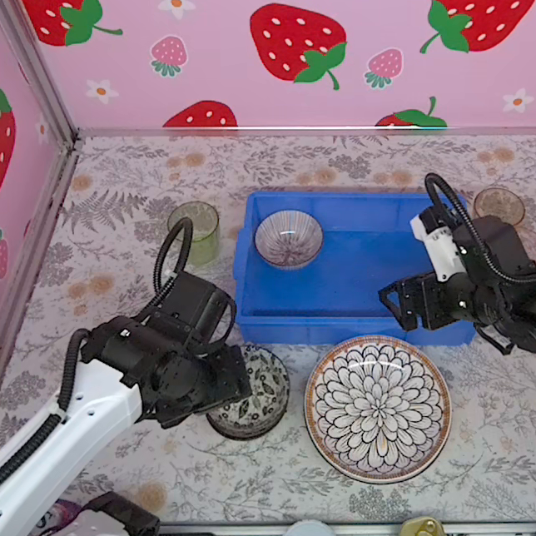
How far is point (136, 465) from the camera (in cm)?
83.5
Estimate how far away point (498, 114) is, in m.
1.248
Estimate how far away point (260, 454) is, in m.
0.847
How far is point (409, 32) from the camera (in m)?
1.111
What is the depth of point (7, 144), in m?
1.067
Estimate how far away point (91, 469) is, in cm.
83.5
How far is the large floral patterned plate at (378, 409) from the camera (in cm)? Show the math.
Real span ≈ 19.8 cm
Edges: (326, 357), (431, 461)
Span in the image = √((431 − 326)² + (461 − 357)²) = 148 px
Focal length ≈ 610 px
Depth = focal length × real span / span in the image = 610 × 19.8 / 148 = 81.6 cm
